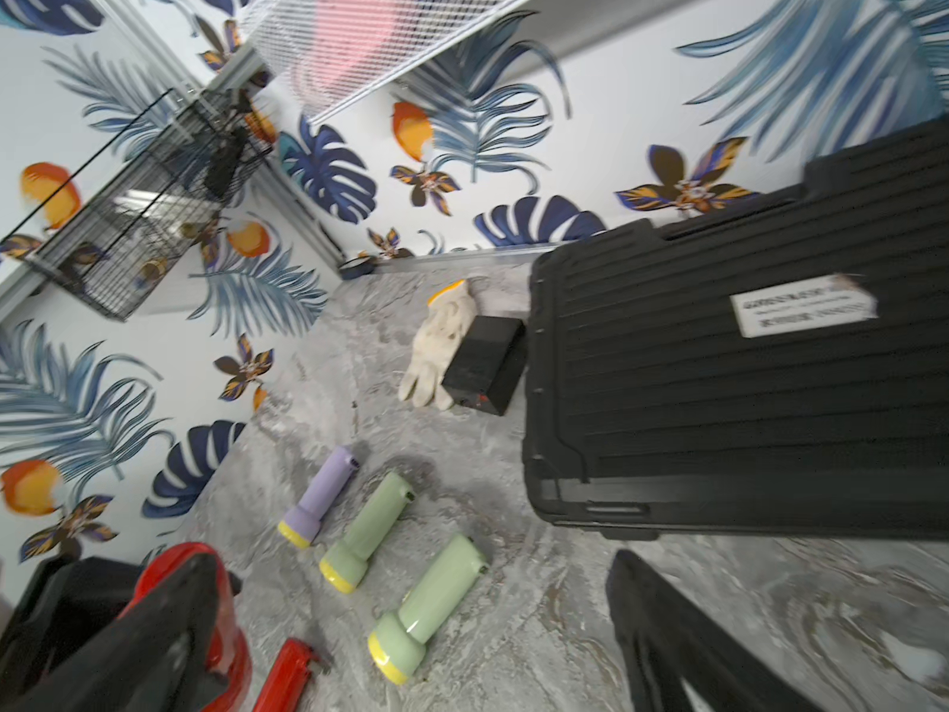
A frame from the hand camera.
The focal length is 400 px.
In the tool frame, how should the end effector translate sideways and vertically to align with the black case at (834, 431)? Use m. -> right: 0.240 m, down: 0.054 m
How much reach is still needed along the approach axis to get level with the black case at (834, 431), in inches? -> approximately 4.9 in
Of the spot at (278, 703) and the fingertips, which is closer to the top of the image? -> the fingertips
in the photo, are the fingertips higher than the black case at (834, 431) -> no
